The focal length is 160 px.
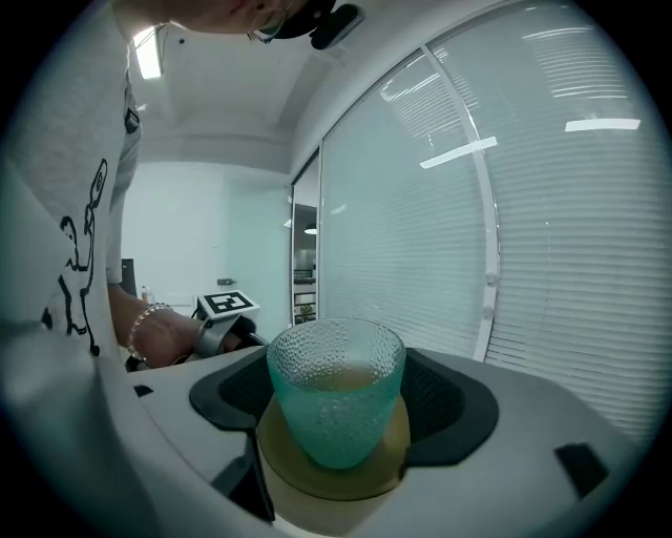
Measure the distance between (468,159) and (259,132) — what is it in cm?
248.9

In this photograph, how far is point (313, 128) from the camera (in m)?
1.352

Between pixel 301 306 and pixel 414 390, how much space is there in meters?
2.497

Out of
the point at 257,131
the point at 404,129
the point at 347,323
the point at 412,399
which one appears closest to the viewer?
the point at 412,399

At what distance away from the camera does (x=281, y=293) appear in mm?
1864

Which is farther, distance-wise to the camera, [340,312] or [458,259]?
[340,312]

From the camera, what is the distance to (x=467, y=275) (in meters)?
0.410

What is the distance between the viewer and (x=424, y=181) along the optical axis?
1.708ft

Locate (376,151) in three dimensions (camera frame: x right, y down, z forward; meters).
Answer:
(0.209, -0.609, 0.713)

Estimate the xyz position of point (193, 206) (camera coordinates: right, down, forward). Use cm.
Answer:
(-159.7, -67.9, 134.2)

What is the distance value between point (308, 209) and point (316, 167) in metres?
0.858

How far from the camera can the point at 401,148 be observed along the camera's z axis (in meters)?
0.587

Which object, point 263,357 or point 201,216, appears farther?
point 201,216

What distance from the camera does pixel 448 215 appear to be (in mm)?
457

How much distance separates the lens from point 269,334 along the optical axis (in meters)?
1.761

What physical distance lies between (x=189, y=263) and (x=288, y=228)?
1.216 meters

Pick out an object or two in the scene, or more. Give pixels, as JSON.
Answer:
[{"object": "green dimpled glass", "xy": [336, 392]}, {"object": "tan saucer", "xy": [334, 476]}]

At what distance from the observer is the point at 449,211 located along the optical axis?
1.488 ft
